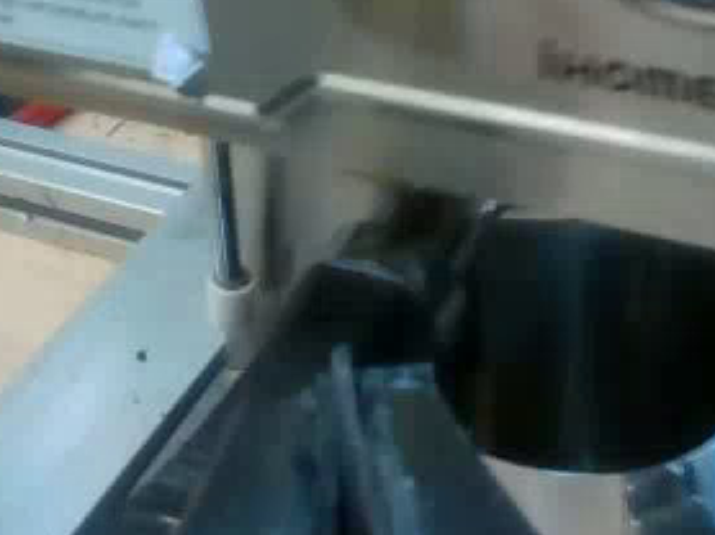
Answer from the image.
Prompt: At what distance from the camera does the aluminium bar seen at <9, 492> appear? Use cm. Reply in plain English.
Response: In this image, the depth of the aluminium bar seen at <9, 492> is roughly 42.3 cm.

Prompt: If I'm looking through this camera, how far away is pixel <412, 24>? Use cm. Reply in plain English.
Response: Pixel <412, 24> has a depth from the camera of 20.3 cm.

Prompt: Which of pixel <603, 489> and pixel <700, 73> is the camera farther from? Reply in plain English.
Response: Of pixel <603, 489> and pixel <700, 73>, the more distant from the viewpoint is pixel <603, 489>.

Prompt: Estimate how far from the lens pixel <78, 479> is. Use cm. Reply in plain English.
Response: Seen from the camera, pixel <78, 479> lies at a depth of 42.4 cm.

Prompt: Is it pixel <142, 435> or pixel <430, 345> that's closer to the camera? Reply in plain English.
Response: In the depth comparison of pixel <142, 435> and pixel <430, 345>, the closer one is pixel <430, 345>.

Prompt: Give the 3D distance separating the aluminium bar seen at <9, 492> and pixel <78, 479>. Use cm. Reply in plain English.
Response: The actual distance between the aluminium bar seen at <9, 492> and pixel <78, 479> is close to 1.9 cm.

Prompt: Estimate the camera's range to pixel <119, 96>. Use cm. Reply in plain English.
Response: The camera's distance to pixel <119, 96> comes out to 23.7 cm.

